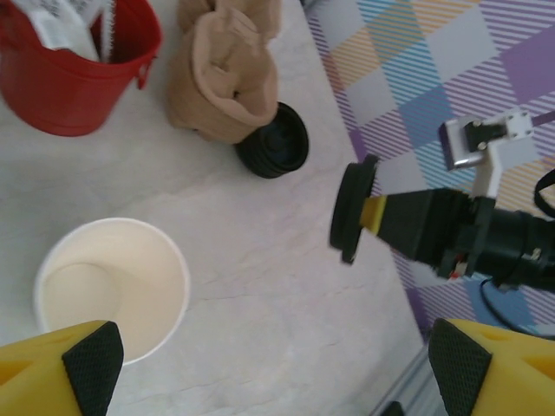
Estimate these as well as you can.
Operator: Depth order question: does the point at (252, 67) come after the point at (159, 295) going away from the camera?
Robot: Yes
Operator: dist the point at (252, 67) to the point at (305, 342)? (in cm) No need to be exact. Just the number.
Robot: 34
Operator: Hey, which is nearer the camera, the point at (305, 342) or the point at (237, 15)?
Robot: point at (237, 15)
Operator: Which one is deeper in the image, the point at (306, 32) or the point at (166, 323)?
Robot: point at (306, 32)
Operator: how far away is the point at (251, 32) from the camera in this shot
(in cm) No need to be exact. Just the number.
Robot: 37
Operator: How far off is the point at (251, 32) from the point at (159, 295)? (in cm) No need to be exact. Just the number.
Robot: 29
Operator: Measure how far the point at (306, 32) and the point at (237, 15) are from each other. (in cm) No need to be exact. Just the number.
Robot: 34
